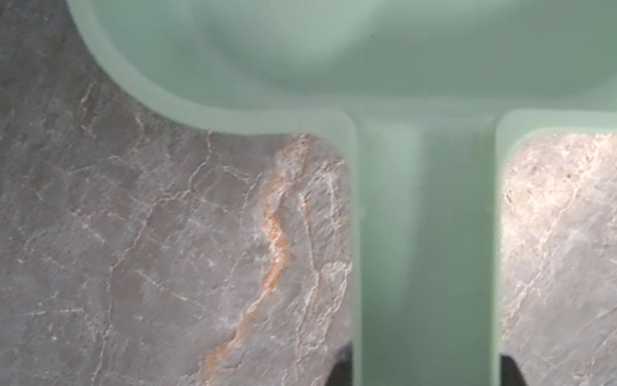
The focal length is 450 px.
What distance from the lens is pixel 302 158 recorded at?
7.00 inches

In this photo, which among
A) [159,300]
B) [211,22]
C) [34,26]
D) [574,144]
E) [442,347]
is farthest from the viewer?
[159,300]

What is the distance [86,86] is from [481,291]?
0.526 feet

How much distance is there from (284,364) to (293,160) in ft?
0.289

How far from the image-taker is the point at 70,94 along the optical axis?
185 mm

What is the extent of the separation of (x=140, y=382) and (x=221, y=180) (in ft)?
0.323

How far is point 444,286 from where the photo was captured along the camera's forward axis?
7.6cm

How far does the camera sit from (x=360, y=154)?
79 millimetres

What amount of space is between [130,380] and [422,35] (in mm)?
193

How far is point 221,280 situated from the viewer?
205 millimetres

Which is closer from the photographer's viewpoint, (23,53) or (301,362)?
(23,53)

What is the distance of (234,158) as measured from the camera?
0.183 m

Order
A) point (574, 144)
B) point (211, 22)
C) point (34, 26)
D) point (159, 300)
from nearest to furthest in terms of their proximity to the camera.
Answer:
point (211, 22) < point (574, 144) < point (34, 26) < point (159, 300)

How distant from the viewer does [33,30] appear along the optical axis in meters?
0.178

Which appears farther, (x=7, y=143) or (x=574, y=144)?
(x=7, y=143)

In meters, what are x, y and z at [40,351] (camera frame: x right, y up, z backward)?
(-0.107, -0.059, -0.233)

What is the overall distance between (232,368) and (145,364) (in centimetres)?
3.7

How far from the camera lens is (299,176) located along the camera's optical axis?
181 millimetres

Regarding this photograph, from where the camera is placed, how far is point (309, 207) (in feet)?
0.608

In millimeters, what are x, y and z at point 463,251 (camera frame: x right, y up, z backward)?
(26, -9, -75)

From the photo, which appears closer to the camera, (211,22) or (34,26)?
(211,22)

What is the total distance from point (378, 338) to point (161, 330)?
0.524ft

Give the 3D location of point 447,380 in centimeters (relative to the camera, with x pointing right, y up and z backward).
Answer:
(2.4, -2.9, -7.6)
